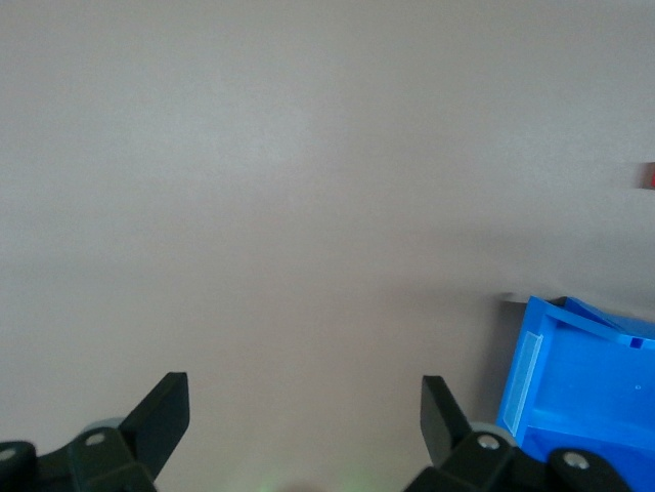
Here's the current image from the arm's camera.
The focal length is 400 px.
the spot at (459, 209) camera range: 57.8 cm
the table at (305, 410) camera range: 65.6 cm
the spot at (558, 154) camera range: 55.2 cm
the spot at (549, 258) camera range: 58.0 cm
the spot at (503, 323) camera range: 60.3 cm
